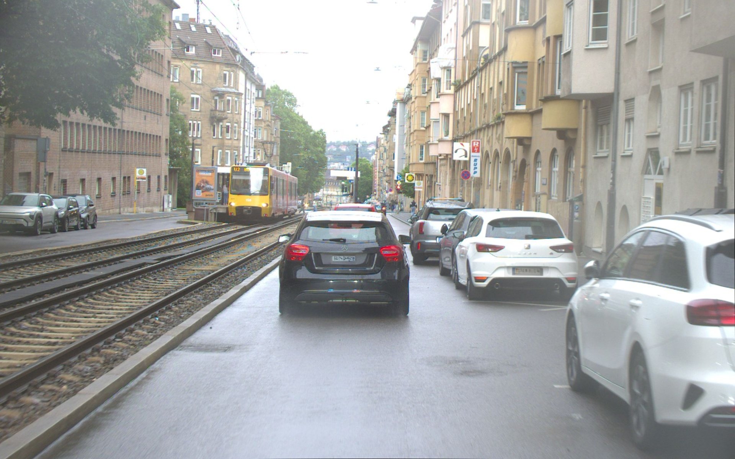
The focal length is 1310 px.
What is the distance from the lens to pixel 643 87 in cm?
3129

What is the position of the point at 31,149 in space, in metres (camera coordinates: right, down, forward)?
(-16.47, -3.70, 64.85)

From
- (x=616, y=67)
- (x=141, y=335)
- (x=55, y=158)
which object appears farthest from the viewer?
(x=55, y=158)

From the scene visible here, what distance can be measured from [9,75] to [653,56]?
23573 millimetres

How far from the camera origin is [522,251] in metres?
20.5

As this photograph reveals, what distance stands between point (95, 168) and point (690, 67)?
57.1m

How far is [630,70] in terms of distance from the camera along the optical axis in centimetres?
3249

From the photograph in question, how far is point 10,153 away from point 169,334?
4787 cm

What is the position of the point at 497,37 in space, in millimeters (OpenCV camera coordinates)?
(7687, -10845, 76411)

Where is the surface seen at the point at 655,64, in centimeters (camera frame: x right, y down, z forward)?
(661, -362, 2987)

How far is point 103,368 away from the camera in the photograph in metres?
12.3

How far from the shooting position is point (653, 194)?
1176 inches

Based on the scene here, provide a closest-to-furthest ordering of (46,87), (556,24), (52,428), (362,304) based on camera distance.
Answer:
(52,428) < (362,304) < (46,87) < (556,24)

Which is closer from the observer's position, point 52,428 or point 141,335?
point 52,428

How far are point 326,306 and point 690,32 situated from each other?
12.8 m

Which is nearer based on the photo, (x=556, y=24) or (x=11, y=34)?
(x=11, y=34)

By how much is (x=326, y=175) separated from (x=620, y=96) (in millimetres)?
18539

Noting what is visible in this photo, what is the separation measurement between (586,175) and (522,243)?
67.2 feet

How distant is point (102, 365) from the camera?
41.1 ft

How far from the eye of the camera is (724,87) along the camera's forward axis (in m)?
24.2

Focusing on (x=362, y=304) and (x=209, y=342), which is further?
(x=362, y=304)

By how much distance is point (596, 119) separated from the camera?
37.2 m

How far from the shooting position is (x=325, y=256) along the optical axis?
1697 cm
